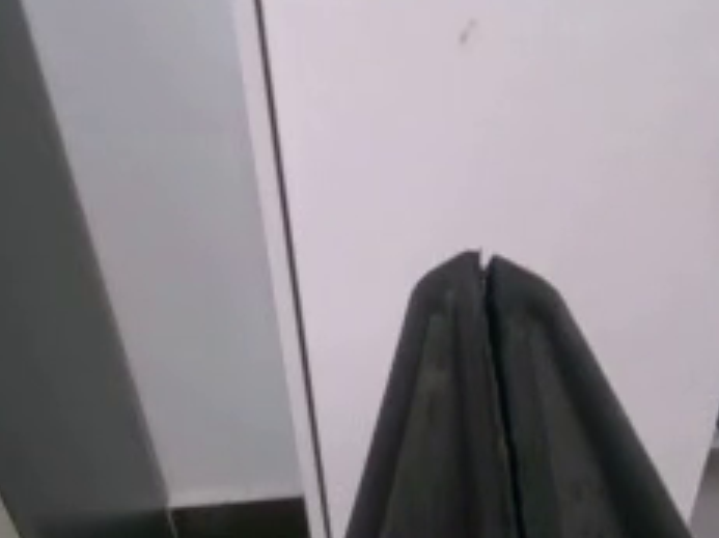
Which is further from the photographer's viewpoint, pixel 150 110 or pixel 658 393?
pixel 150 110

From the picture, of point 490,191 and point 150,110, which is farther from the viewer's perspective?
point 150,110

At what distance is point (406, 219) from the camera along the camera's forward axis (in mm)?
518

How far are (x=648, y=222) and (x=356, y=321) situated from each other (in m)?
0.163

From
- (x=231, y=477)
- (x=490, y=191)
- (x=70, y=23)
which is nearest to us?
(x=490, y=191)

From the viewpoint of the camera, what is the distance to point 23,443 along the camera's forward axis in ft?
2.210

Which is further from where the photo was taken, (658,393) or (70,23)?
(70,23)

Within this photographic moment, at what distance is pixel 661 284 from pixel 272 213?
0.221 m

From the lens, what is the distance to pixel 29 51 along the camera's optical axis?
2.511 feet

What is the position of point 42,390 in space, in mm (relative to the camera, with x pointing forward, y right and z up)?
(722, -222, -85)

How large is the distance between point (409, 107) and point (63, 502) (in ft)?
1.427

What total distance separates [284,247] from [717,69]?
0.222 metres

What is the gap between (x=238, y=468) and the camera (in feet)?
3.621

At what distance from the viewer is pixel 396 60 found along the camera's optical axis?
0.460 meters

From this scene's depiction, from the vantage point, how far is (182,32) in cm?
77.4

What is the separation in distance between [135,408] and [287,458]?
177 mm

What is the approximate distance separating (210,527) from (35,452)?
48.3 centimetres

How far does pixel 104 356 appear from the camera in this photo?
2.952 feet

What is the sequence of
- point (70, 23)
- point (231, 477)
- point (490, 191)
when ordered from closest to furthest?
point (490, 191), point (70, 23), point (231, 477)

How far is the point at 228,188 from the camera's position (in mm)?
865

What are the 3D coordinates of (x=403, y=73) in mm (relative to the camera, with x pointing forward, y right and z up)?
(464, 19, 87)

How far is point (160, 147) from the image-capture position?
83.7 cm

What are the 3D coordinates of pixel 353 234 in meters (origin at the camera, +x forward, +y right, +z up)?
(0.520, -0.004, 0.017)
